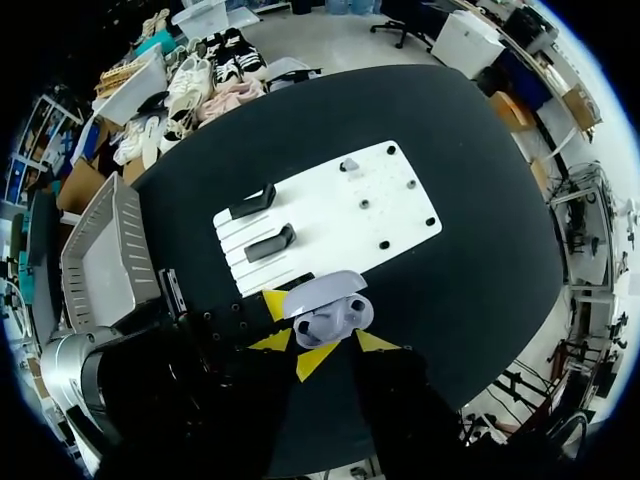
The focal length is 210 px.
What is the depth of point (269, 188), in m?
0.24
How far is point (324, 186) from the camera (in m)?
0.28
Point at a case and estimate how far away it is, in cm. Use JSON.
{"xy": [325, 300], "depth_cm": 10.3}
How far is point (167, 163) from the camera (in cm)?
28.9
